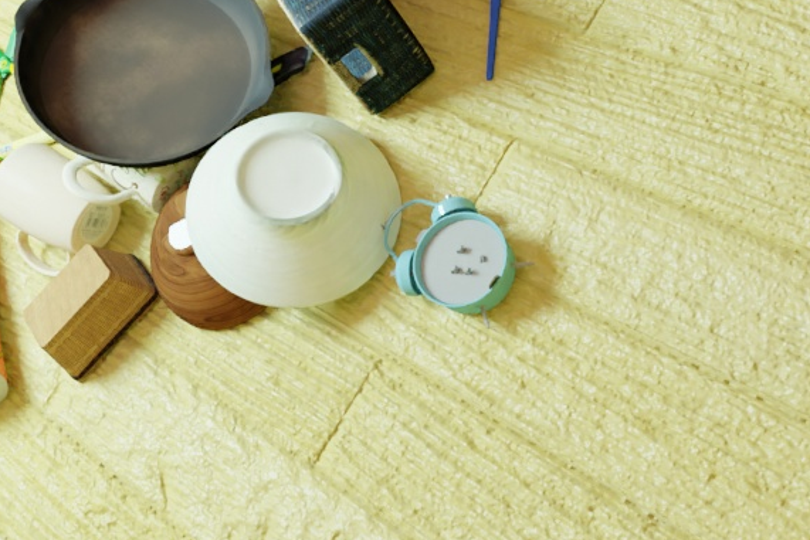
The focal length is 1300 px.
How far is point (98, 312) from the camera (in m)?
1.119
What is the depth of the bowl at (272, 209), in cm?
103.9
